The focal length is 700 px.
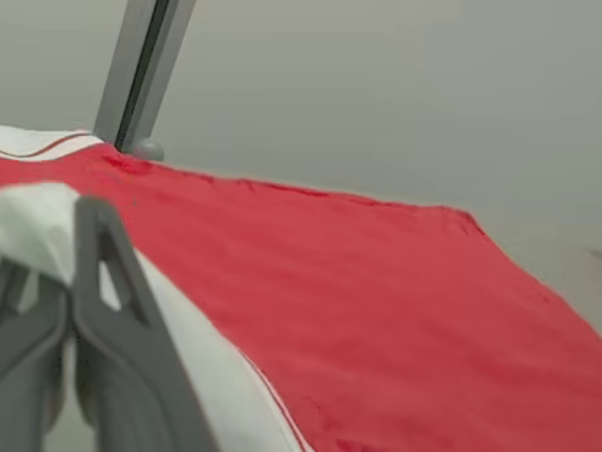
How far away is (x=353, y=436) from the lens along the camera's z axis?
0.30 m

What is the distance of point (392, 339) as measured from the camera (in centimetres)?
37.7

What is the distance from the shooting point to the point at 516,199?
3.498 feet

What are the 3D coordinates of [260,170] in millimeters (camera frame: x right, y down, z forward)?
(-47, -70, 880)

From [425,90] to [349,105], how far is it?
9.5 cm

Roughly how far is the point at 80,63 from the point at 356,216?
0.37m

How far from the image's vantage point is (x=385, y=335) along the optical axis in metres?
0.38

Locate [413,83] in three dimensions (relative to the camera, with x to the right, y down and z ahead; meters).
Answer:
(0.130, -0.172, 0.891)

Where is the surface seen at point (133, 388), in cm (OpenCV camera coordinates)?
(-1.7, 1.7, 7.2)

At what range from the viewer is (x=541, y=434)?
354mm

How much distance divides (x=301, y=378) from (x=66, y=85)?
506mm

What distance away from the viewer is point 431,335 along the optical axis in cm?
39.2

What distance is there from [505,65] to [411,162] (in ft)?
0.51

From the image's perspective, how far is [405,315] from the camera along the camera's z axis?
399 mm

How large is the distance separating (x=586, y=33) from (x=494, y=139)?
0.16m

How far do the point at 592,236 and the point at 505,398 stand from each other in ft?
0.99

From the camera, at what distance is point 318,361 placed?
0.34 metres

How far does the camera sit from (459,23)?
2.845 feet
